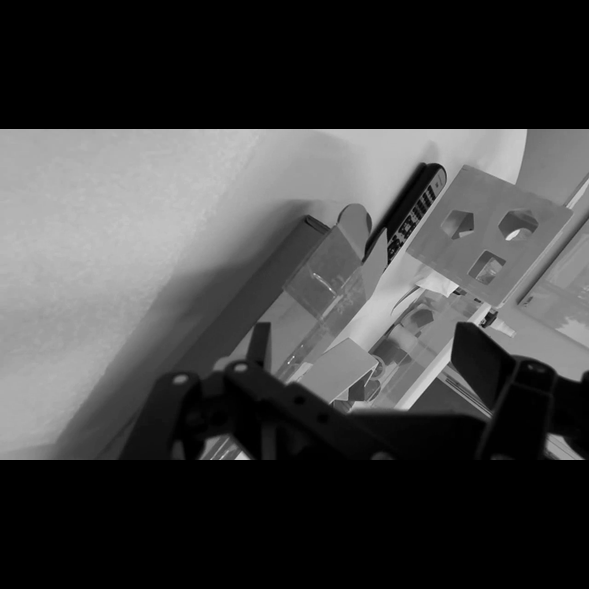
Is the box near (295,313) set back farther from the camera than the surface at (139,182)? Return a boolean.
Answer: True
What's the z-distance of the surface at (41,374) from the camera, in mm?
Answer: 177 mm
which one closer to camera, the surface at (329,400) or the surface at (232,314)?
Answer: The surface at (232,314)
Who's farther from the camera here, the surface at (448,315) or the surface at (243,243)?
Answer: The surface at (448,315)
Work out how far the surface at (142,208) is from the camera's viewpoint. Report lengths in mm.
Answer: 162 mm
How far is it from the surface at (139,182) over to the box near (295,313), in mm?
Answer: 121 mm
